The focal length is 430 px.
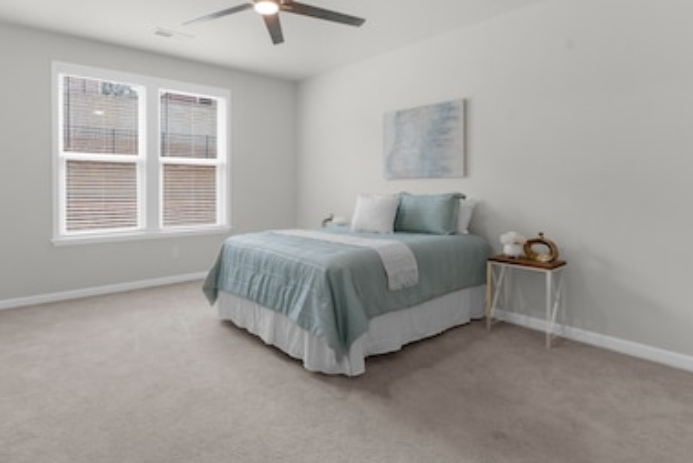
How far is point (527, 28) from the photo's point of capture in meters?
3.68

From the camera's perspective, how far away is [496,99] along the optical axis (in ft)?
13.0

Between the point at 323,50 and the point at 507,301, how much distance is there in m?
3.18

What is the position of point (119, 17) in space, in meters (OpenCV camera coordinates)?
(-2.08, -1.96, 3.56)

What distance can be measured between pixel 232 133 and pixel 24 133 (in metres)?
2.31

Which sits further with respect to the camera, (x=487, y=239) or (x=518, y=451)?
(x=487, y=239)

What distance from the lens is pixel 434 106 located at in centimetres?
438

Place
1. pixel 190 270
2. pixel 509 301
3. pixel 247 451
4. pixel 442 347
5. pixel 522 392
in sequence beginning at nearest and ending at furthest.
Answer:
1. pixel 247 451
2. pixel 522 392
3. pixel 442 347
4. pixel 509 301
5. pixel 190 270

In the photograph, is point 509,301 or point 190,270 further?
point 190,270

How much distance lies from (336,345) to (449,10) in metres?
2.95

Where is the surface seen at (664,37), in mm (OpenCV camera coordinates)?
(2126, -1338, 3037)

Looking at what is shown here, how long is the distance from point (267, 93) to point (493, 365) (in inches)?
172

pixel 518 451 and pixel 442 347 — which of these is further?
pixel 442 347

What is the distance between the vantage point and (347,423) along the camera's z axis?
7.55 ft

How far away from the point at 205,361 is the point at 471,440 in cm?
172

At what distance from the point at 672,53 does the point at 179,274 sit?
16.5 feet

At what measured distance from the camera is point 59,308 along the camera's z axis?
3.95 meters

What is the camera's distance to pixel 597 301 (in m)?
3.52

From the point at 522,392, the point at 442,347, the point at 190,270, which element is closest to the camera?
the point at 522,392

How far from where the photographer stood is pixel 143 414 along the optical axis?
2277 mm

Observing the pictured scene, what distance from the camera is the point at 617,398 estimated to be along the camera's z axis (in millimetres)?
2714

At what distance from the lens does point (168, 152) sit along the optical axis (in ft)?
16.2

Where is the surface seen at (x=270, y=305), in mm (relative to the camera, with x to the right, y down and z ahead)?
(-571, 512, 3148)
